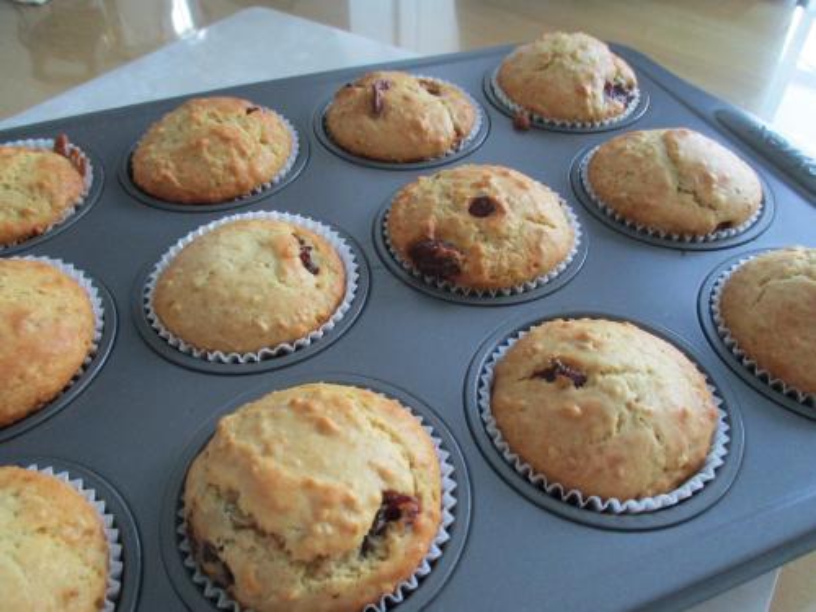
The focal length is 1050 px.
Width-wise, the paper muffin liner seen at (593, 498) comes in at 0.064 meters.
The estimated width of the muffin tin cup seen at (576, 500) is 0.076 meters.
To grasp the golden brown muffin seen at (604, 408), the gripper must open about 0.064 meters.
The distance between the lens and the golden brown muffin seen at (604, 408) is 0.293 meters.
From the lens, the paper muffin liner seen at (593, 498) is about 0.284 meters away.
